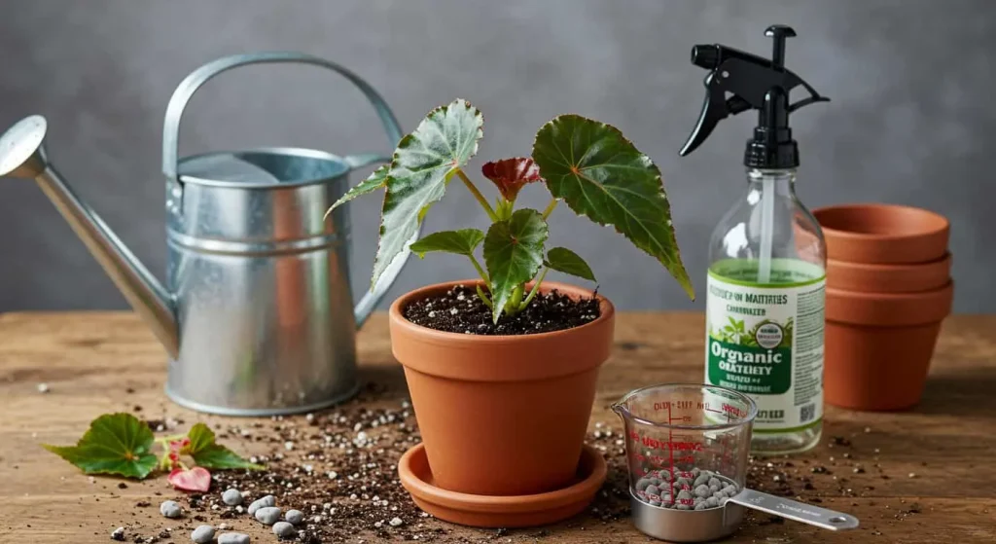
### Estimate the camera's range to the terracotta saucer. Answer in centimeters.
110.7

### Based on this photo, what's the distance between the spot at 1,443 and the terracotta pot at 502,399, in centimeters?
38.2

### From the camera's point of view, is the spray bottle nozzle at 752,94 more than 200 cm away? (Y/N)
N

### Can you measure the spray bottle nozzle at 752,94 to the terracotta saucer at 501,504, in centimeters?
32.3

